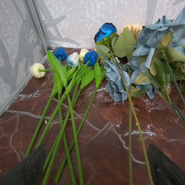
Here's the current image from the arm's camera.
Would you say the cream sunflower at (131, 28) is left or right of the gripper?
Confirmed: right.

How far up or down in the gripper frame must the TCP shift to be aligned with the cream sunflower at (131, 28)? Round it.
0.11 meters up relative to the gripper axis.

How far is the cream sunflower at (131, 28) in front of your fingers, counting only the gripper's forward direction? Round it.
The cream sunflower at (131, 28) is 0.31 meters ahead.

